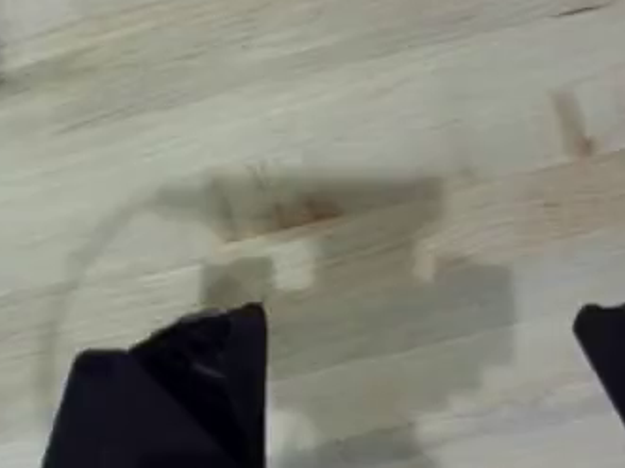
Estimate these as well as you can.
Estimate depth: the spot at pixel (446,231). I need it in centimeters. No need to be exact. The spot at pixel (446,231) sits about 44 centimeters away.
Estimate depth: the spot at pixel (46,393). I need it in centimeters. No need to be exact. The spot at pixel (46,393) sits about 42 centimeters away.
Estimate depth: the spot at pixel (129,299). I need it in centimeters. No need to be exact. The spot at pixel (129,299) sits about 43 centimeters away.
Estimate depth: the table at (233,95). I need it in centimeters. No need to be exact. The table at (233,95) sits about 44 centimeters away.
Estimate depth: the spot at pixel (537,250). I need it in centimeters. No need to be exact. The spot at pixel (537,250) sits about 44 centimeters away.
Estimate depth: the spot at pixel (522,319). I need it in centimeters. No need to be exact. The spot at pixel (522,319) sits about 44 centimeters away.
